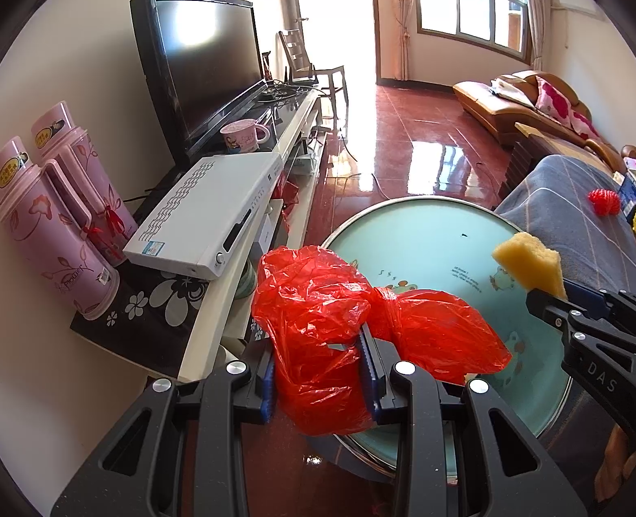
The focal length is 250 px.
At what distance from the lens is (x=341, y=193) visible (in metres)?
1.235

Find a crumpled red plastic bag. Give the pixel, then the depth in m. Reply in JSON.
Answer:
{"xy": [314, 317], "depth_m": 0.094}

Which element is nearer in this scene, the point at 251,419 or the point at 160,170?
the point at 251,419

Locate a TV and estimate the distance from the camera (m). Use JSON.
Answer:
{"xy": [205, 69], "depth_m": 0.515}

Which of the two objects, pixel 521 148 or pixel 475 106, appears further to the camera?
pixel 475 106

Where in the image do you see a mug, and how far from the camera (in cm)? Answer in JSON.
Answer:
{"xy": [243, 134], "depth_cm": 60.0}

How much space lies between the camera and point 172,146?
0.503m

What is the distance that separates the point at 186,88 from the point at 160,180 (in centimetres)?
31.6

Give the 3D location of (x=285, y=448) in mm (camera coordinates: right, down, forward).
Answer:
(-94, 540, 563)

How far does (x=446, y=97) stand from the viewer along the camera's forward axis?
2.398 metres

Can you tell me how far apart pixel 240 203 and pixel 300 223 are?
501mm

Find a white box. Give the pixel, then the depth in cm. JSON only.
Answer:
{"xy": [208, 211], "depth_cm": 41.1}

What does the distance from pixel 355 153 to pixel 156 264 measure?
1.422m

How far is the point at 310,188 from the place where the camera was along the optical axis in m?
1.027

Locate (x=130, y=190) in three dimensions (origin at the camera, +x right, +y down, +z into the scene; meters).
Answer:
(-0.522, -0.190, 0.538)

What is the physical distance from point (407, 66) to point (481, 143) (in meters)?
1.823

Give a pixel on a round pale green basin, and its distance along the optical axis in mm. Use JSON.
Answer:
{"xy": [433, 244], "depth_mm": 225}

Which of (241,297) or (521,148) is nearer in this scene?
(241,297)

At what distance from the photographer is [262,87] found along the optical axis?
3.129 ft

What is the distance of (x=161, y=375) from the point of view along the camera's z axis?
0.935 feet

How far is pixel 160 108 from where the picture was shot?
420 mm

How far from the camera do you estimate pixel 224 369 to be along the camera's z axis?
0.073 metres
